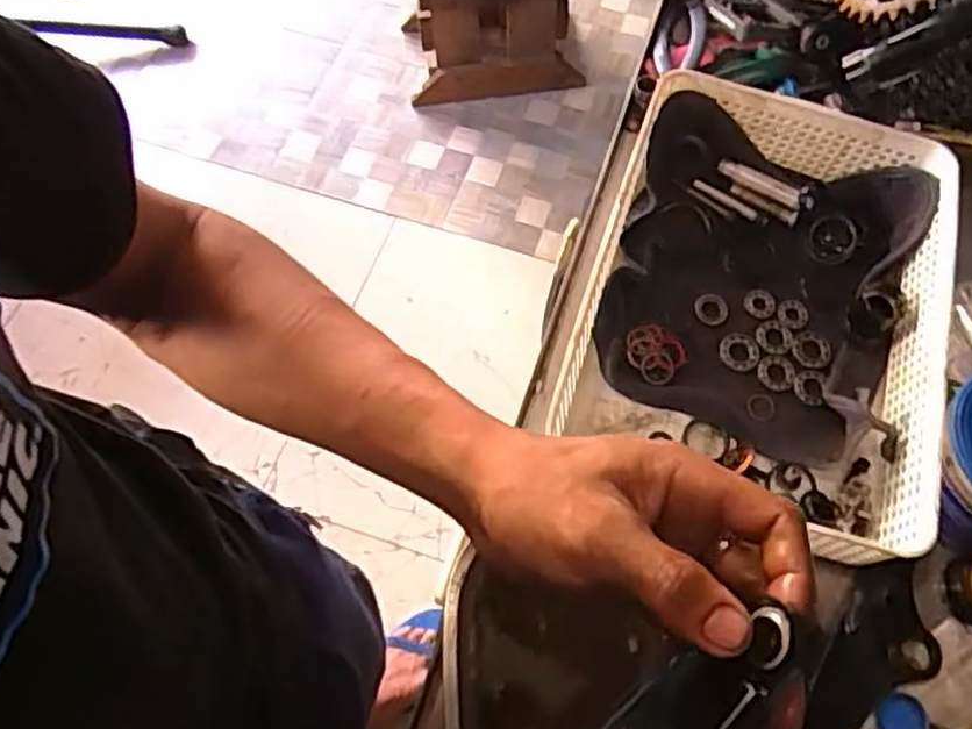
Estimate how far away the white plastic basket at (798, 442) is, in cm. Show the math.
Opposite edges: (941, 146), (817, 558)
Actual size ~ 32.2 cm
Size in pixels = sqrt((941 - 817)**2 + (558 - 146)**2) = 430 px
Focal length ~ 800 px
Depth = focal length * actual size / size in pixels = 800 * 32.2 / 430 = 59.9 cm
